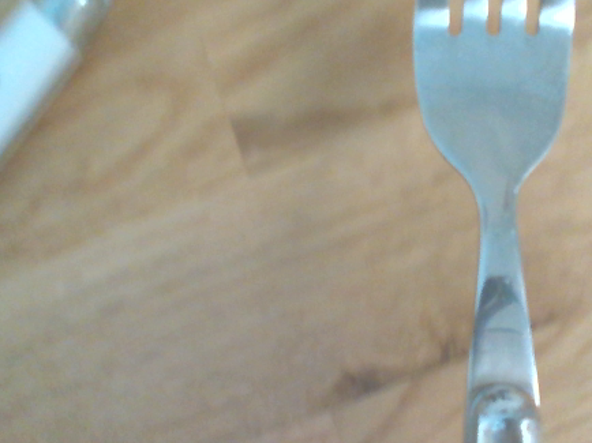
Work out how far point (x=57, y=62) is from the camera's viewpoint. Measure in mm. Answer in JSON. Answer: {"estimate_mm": 165}
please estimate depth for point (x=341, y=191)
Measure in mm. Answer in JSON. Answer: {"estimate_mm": 171}
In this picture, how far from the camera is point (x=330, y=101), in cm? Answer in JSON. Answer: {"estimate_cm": 17.3}
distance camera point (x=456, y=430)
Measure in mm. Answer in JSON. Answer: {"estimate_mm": 166}
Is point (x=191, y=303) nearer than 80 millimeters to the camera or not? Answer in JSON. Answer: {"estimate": false}
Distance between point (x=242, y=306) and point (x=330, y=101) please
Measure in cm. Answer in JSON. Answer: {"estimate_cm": 4.7}
